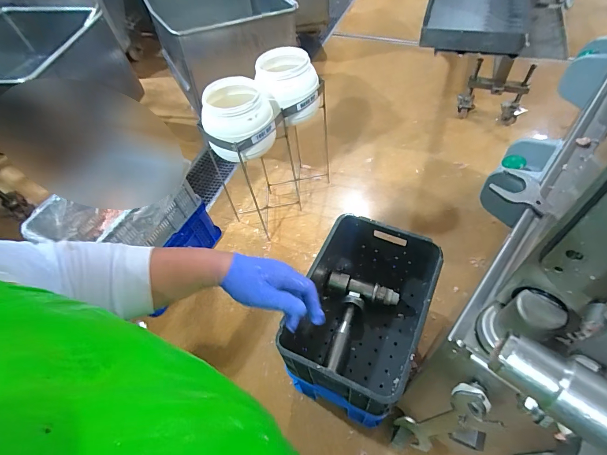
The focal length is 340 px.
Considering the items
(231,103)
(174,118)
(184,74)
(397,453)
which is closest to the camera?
(397,453)

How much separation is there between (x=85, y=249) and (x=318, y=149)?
1733 mm

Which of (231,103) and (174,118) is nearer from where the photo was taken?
(231,103)

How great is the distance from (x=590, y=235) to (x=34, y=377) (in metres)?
0.451

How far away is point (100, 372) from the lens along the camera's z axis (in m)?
0.229

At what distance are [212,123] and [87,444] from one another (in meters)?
1.171

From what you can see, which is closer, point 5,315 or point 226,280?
point 5,315

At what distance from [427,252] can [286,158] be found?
1214 millimetres

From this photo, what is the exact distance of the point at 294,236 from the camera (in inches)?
66.70

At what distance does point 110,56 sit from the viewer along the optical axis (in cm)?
198.2

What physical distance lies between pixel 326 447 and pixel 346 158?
142.8cm

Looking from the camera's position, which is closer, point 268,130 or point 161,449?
point 161,449

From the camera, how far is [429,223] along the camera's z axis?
5.459ft

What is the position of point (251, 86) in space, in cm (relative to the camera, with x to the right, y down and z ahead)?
(-19.5, -54.4, 131.3)

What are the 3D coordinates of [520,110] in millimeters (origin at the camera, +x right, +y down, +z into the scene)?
(1320, -709, 1997)

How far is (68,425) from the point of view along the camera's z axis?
0.188 m

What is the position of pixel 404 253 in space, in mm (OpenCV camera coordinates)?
(356, 93, 1164)

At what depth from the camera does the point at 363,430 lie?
117.9 centimetres

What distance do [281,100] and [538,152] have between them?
0.915 metres

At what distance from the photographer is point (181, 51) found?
5.667 feet

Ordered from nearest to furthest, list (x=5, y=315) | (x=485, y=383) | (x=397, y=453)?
(x=5, y=315), (x=485, y=383), (x=397, y=453)

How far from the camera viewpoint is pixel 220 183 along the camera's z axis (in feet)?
6.446

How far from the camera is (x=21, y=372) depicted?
18.8 centimetres
